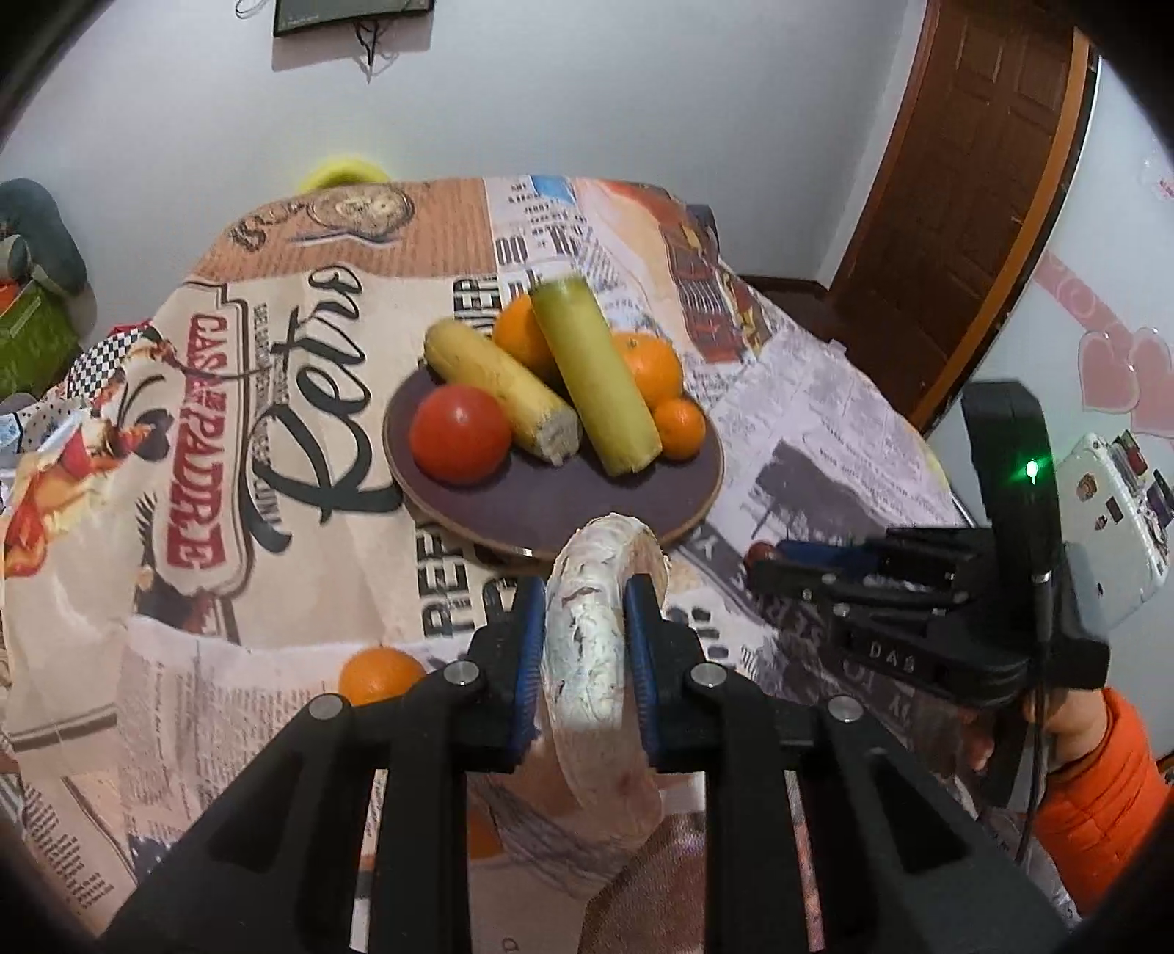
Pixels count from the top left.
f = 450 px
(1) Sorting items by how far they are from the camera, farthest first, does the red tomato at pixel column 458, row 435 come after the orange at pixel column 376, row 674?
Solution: no
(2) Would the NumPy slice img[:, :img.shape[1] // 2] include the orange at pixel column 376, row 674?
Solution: yes
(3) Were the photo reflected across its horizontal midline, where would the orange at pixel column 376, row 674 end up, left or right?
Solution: left
